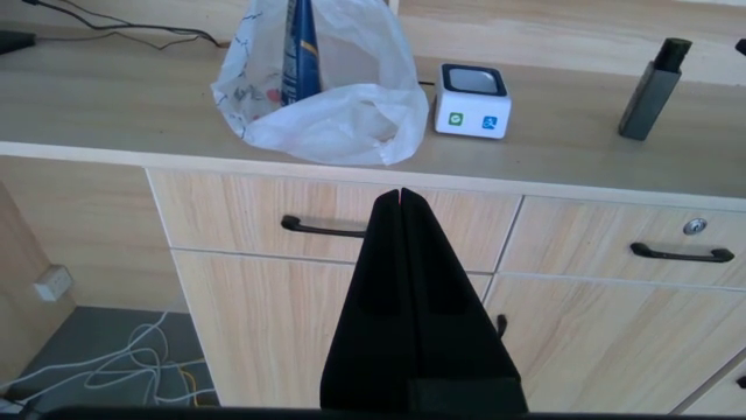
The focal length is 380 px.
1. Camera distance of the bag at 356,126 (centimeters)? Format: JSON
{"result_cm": 41.0}
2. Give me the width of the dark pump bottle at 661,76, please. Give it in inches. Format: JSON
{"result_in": 1.8}
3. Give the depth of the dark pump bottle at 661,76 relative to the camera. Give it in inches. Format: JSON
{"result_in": 21.0}
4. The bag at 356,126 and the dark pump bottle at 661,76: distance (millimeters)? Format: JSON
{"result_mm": 456}
